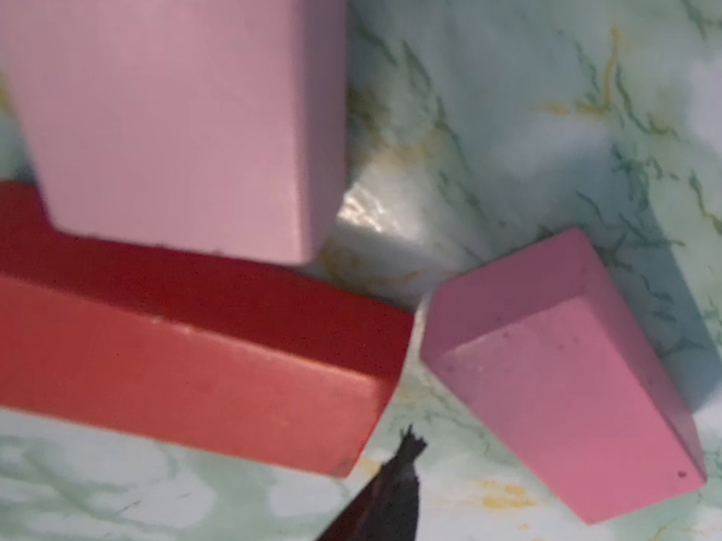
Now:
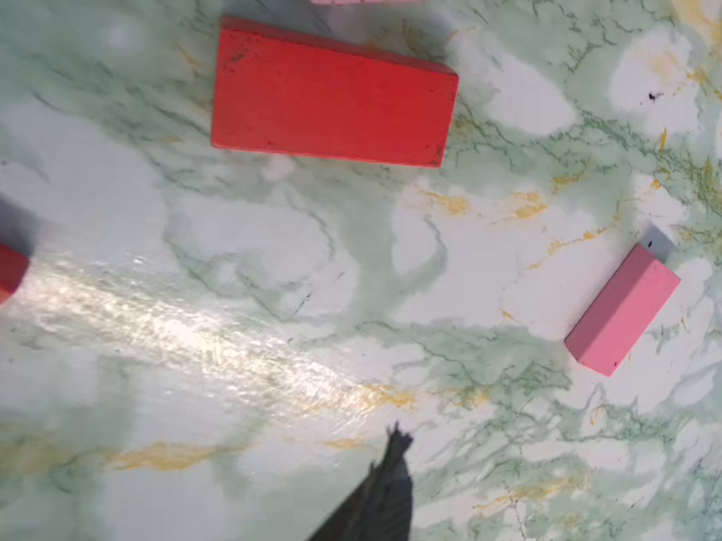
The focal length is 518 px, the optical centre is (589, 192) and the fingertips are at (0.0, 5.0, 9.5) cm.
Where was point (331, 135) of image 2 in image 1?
[136, 413]
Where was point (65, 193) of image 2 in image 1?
out of view
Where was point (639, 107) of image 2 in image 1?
out of view
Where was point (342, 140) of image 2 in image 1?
[156, 421]
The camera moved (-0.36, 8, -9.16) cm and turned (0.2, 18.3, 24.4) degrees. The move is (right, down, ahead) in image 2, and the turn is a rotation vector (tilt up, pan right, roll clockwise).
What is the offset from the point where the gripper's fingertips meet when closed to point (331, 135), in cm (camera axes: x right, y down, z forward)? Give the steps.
In image 1: (136, 413)
Lens distortion: small
Without the rotation = (136, 413) rotated by (-0.2, -18.3, -24.4) degrees = (-56, 785)
Disparity in y = 785 - 135 = 650 px
Pixels from centre = 785 - 192 = 593 px
Depth = (focal length × move down - pixels from centre × move ahead) / disparity = (518 × 8 - 593 × (-9.16)) / 650 = (4144 - (-5431.88)) / 650 = 9575.88 / 650 = 14.7 cm
Right of the camera = (x - centre x) × depth / focal length = (331 - 589) × 14.7 / 518 = -7.3 cm
Down from the camera = (y - centre y) × depth / focal length = (135 - 192) × 14.7 / 518 = -1.6 cm
From the fingertips = (right, down, depth) - fingertips = (-7.3, -1.6, 14.7) - (0.0, 5.0, 9.5) = (-7.3, -6.6, 5.2) cm
Between the fingers? no
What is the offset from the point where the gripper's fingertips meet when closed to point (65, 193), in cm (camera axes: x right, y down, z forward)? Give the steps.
In image 1: out of view, so can't triangulate
Depth by eye ≈ 13.1 cm
Right of the camera = (x - centre x) × depth / focal length = (65 - 589) × 13.1 / 518 = -13.3 cm
Down from the camera = (y - centre y) × depth / focal length = (193 - 192) × 13.1 / 518 = 0.0 cm
From the fingertips = (right, down, depth) - fingertips = (-13.3, 0.0, 13.1) - (0.0, 5.0, 9.5) = (-13.3, -5.0, 3.6) cm
Between the fingers? no
